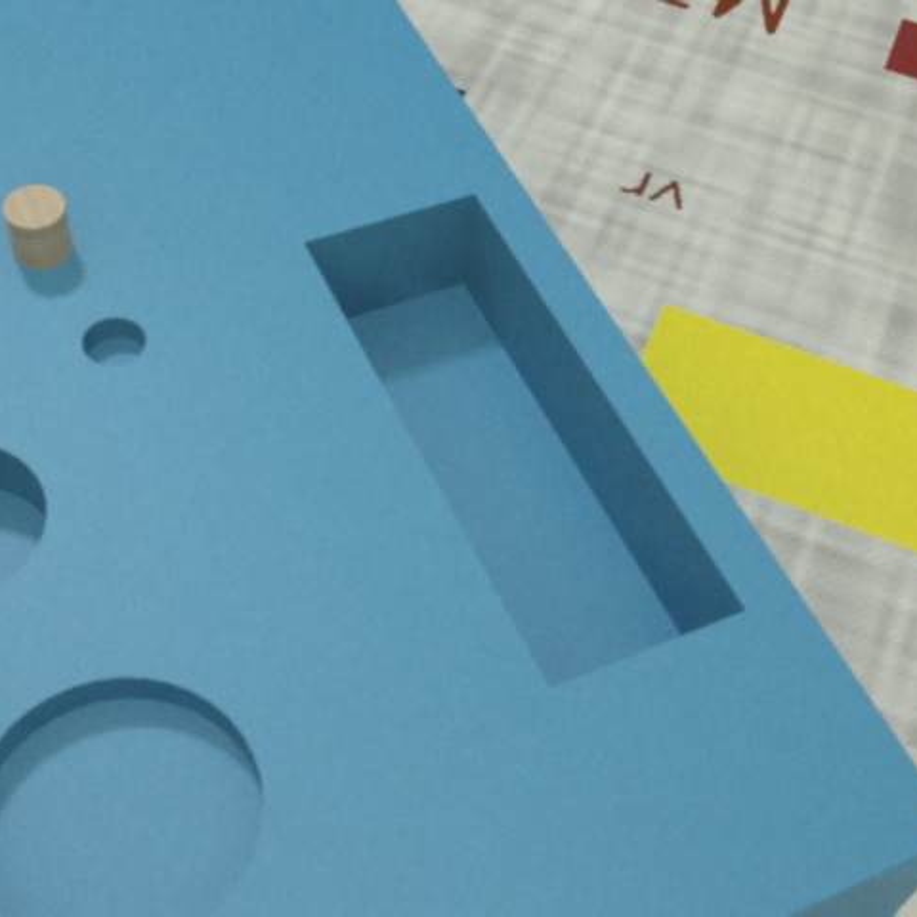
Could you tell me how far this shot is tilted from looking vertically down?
36°
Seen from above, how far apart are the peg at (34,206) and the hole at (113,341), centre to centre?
1 inch
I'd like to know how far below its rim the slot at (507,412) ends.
1 inch
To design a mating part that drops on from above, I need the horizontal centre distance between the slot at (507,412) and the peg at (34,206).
3 inches
